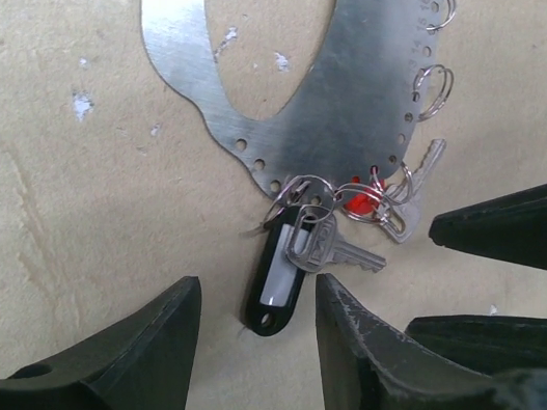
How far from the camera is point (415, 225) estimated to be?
197 millimetres

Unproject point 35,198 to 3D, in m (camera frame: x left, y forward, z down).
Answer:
(0.068, 0.129, -0.002)

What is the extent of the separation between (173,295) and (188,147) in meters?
0.052

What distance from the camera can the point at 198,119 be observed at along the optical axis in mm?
150

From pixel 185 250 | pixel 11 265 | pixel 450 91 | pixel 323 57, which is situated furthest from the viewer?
pixel 450 91

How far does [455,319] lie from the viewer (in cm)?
12.8

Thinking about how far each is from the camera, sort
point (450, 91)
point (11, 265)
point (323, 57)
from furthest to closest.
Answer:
point (450, 91)
point (323, 57)
point (11, 265)

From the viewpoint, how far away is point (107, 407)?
65 mm

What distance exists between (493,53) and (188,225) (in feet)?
0.563

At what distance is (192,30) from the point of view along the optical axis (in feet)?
0.482

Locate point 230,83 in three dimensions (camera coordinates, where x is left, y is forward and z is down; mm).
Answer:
(15, 154, -42)

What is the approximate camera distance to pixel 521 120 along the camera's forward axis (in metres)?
0.228

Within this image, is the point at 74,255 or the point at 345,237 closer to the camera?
the point at 74,255

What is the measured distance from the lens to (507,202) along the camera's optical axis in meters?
0.135

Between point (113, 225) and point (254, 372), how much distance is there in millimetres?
74

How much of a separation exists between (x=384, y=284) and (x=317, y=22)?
11.0 centimetres

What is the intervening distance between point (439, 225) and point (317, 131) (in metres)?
0.056

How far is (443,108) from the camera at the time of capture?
201 millimetres

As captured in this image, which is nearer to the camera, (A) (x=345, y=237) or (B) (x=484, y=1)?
(A) (x=345, y=237)

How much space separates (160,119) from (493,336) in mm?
116

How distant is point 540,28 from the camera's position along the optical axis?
9.12 inches

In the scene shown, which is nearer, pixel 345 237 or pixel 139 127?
pixel 139 127

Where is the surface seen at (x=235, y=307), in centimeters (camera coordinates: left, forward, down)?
(1.4, 15.9, 3.7)
